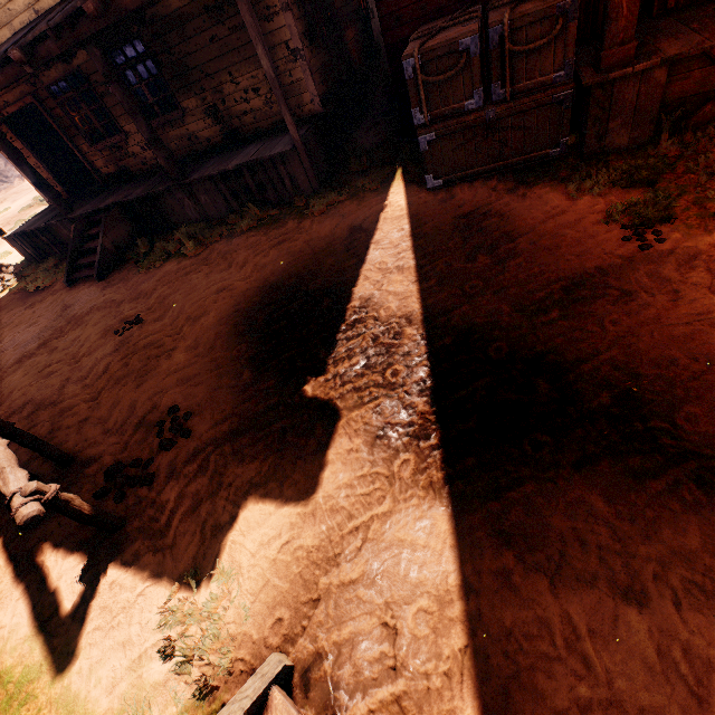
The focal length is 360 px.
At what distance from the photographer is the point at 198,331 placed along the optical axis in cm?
528

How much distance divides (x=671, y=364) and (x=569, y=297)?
1041mm

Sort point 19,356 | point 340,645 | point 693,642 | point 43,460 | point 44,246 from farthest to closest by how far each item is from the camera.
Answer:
1. point 44,246
2. point 19,356
3. point 43,460
4. point 340,645
5. point 693,642

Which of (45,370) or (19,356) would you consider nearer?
(45,370)

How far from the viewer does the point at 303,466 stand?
3.16 m

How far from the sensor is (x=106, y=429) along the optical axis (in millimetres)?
4430

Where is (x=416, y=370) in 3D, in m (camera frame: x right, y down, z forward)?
(0.57, 0.13, 3.48)

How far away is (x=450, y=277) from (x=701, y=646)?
349 cm

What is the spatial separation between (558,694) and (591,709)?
5.7 inches

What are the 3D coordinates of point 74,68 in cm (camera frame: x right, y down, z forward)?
(-653, -666, 824)

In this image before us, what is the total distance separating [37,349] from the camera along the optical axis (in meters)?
6.80

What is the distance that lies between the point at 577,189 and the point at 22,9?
38.1 ft

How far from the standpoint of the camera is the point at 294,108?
7.85 meters

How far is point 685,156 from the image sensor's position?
170 inches

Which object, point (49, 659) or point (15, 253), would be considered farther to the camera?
point (15, 253)

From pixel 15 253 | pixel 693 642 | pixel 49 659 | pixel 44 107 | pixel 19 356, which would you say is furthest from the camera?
pixel 15 253

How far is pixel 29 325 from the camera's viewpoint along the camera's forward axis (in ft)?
25.5

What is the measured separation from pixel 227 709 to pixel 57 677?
1.71m

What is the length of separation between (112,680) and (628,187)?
266 inches

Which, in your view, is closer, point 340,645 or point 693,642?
point 693,642

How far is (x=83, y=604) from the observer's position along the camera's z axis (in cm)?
297

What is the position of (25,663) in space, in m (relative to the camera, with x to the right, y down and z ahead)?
(-2.60, 2.39, 2.79)

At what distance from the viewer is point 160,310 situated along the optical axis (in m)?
6.17
